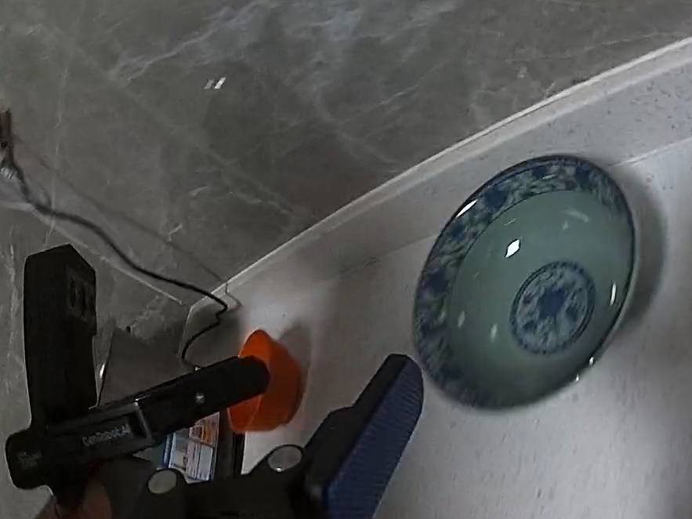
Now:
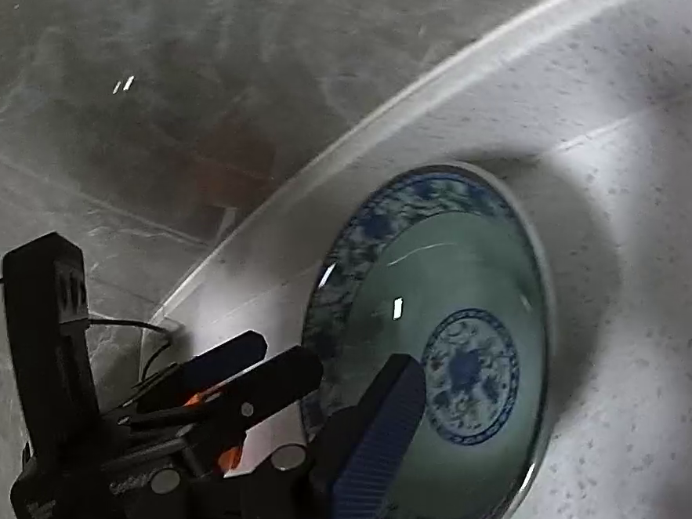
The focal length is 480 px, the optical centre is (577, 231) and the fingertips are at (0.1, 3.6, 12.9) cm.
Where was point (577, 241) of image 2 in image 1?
[641, 217]
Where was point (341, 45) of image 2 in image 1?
[496, 68]
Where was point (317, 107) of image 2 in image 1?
[463, 110]
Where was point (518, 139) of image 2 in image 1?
[602, 150]
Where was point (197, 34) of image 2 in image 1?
[392, 38]
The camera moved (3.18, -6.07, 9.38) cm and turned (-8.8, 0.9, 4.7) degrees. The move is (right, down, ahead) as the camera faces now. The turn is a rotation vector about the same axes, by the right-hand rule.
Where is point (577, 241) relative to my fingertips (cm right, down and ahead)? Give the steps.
Match in image 1: (641, 217)
Lens distortion: small
Without the rotation = (641, 217) rotated by (8.8, -0.9, -4.7) degrees = (630, 137)
Shift in y = 137 − 241 = -104 px
Pixels from centre = 137 − 231 = -94 px
Depth = (focal length × move down − pixels from centre × move ahead) / shift = (480 × (-6.07) − (-94) × 9.38) / (-104) = (-2913.6 − (-881.72)) / (-104) = -2031.88 / (-104) = 19.5 cm
Right of the camera = (x − centre x) × depth / focal length = (577 − 577) × 19.5 / 480 = 0.0 cm
Down from the camera = (y − centre y) × depth / focal length = (241 − 231) × 19.5 / 480 = 0.4 cm
Offset = (right, down, depth) − fingertips = (0.0, 0.4, 19.5) − (0.1, 3.6, 12.9) = (-0.1, -3.2, 6.6) cm
Would the fingertips close on that exact spot? no
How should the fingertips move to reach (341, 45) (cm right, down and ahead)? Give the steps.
Match in image 1: (496, 68)
Lens distortion: too large to triangulate
Depth by eye ≈ 16.6 cm
Right of the camera ≈ -9.5 cm
Down from the camera ≈ -7.5 cm
Offset = (right, down, depth) − fingertips = (-9.5, -7.5, 16.6) − (0.1, 3.6, 12.9) = (-9.6, -11.1, 3.7) cm
Would the fingertips close on that exact spot? no
